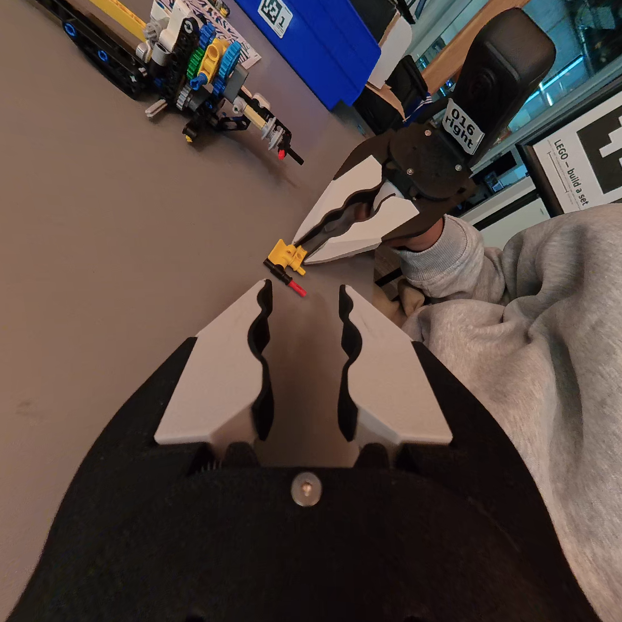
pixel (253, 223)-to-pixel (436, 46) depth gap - 4.20 meters
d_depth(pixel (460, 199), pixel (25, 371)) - 0.13 meters
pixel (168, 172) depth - 0.17 meters
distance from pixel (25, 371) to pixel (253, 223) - 0.15 meters
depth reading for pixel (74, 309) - 0.11 meters
